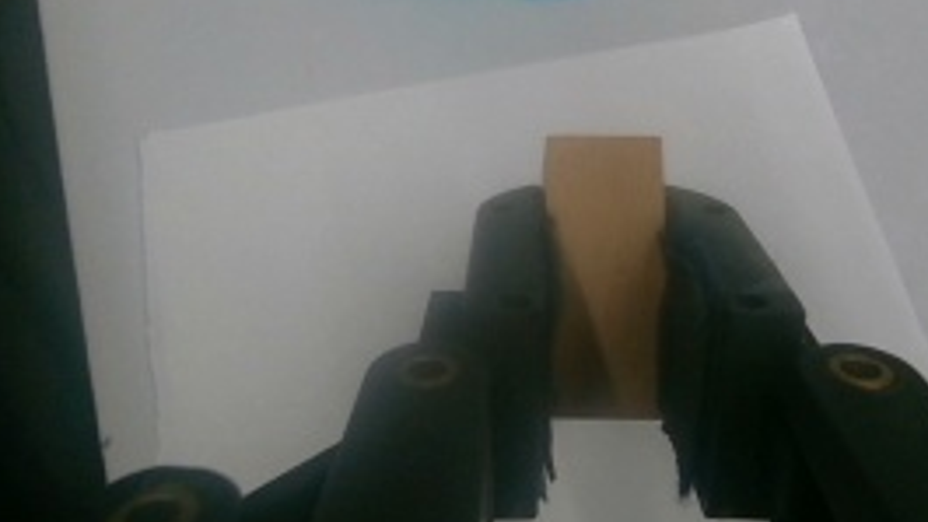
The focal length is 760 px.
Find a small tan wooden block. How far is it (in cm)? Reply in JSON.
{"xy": [604, 169], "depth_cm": 10.5}
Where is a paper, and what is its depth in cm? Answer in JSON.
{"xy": [309, 204], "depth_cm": 15.6}
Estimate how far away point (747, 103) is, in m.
0.17
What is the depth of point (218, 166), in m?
0.16
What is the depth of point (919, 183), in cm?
17.0
